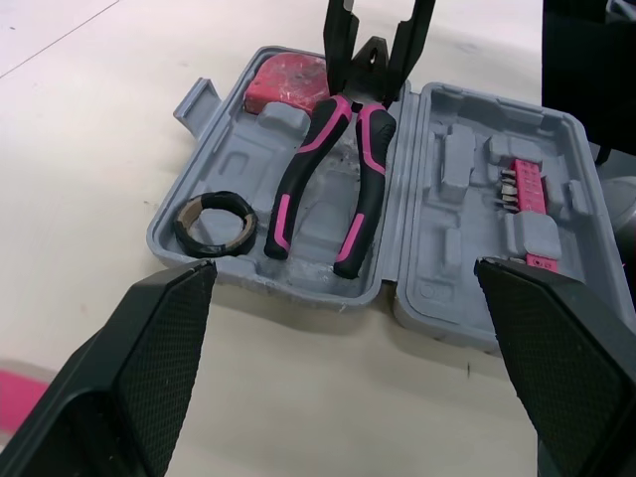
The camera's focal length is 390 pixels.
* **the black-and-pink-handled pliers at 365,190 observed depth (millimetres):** 202
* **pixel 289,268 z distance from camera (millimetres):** 205
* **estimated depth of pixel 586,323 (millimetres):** 64
